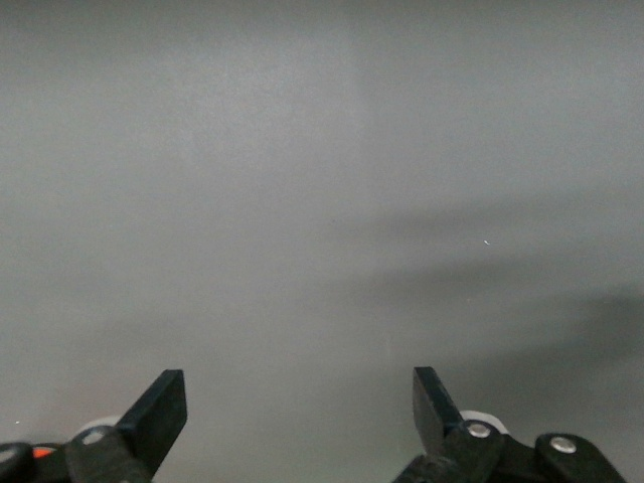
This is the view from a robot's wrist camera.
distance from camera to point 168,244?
Point 168,244 sits about 505 millimeters away.
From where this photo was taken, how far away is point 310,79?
Approximately 448 millimeters.
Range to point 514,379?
It's 529 millimeters away.
